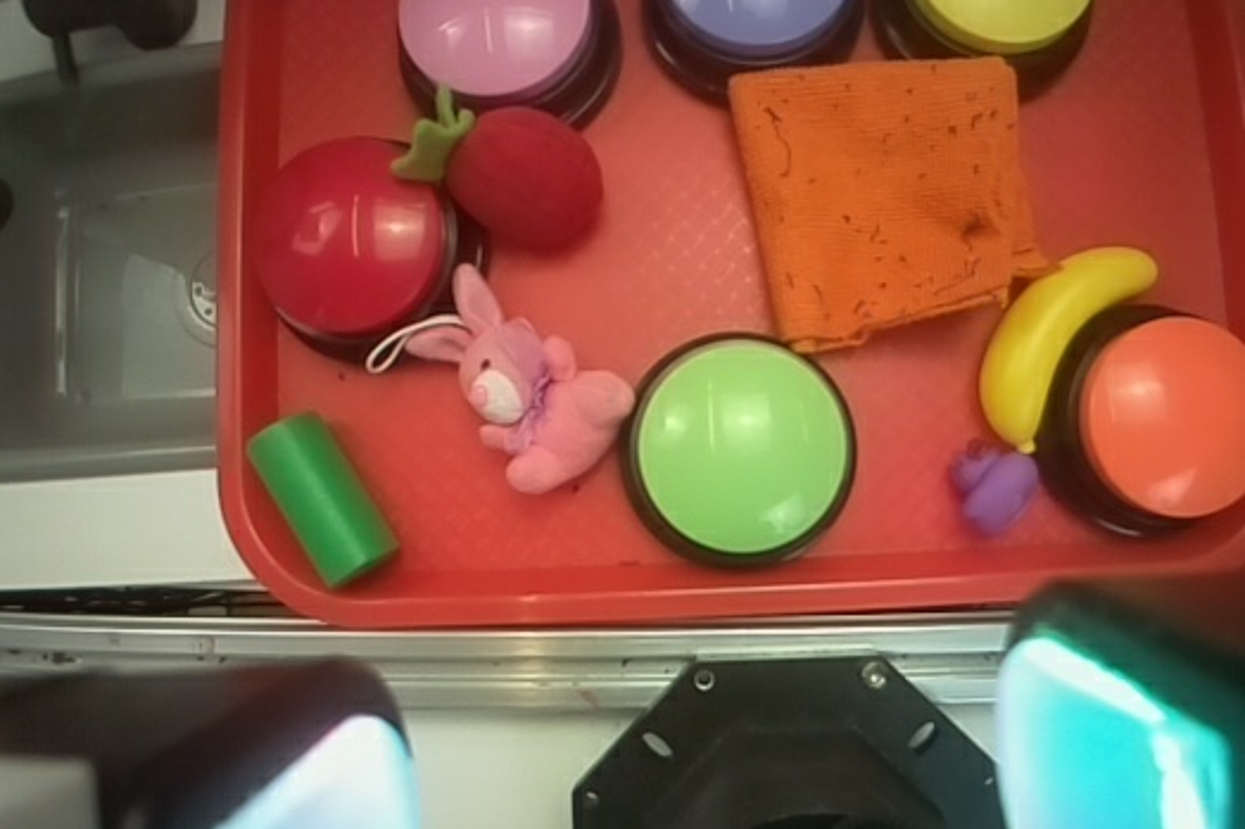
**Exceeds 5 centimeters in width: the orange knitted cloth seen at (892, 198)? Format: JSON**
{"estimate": true}

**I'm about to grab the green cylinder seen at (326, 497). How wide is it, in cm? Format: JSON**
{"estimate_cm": 2.9}

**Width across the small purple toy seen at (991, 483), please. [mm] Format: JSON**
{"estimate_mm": 28}

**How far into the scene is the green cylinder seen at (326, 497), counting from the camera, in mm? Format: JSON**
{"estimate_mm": 282}

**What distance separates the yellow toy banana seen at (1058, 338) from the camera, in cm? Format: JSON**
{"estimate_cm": 28.1}

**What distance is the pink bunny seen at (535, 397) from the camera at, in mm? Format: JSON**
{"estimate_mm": 284}

